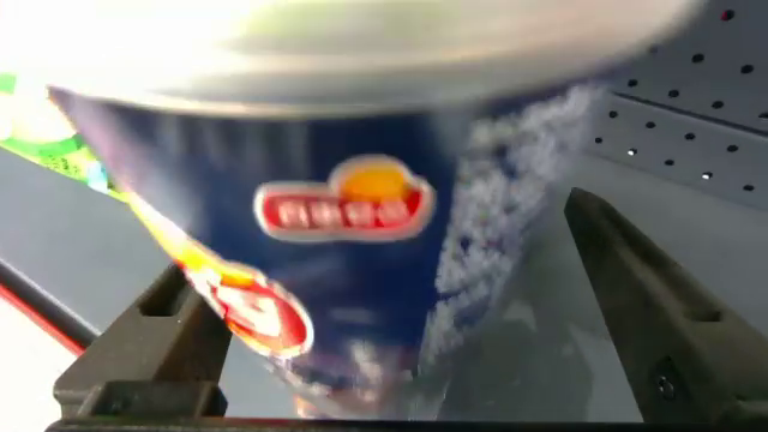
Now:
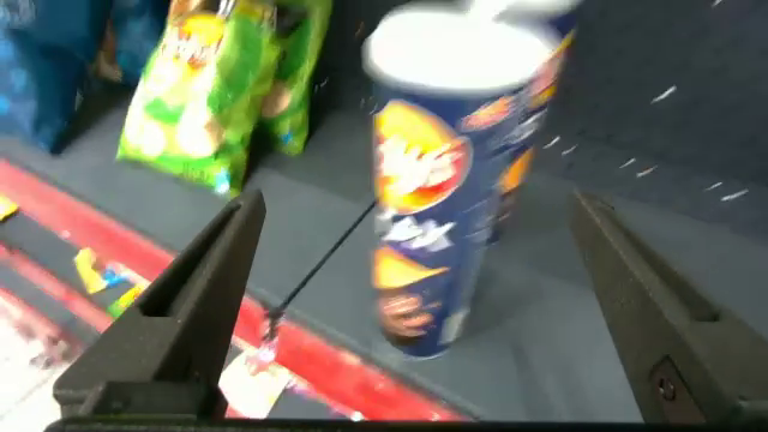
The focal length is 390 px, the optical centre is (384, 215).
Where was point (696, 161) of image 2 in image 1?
out of view
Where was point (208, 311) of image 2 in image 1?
on the gripper
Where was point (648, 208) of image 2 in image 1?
[725, 202]
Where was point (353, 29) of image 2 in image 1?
out of view
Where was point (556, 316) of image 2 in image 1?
[579, 402]
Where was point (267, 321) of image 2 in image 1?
hidden
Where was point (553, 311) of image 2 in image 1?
[575, 392]
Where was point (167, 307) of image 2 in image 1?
on the gripper
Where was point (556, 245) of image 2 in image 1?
[584, 272]
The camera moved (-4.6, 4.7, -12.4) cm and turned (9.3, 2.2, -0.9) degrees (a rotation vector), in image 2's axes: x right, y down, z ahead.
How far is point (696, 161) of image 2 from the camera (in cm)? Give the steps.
Same point in image 1: out of view, so can't triangulate
Depth by eye ≈ 37.2 cm
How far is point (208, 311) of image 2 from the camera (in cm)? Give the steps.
Same point in image 1: it moves with the camera, so can't triangulate
Depth by eye ≈ 8.3 cm
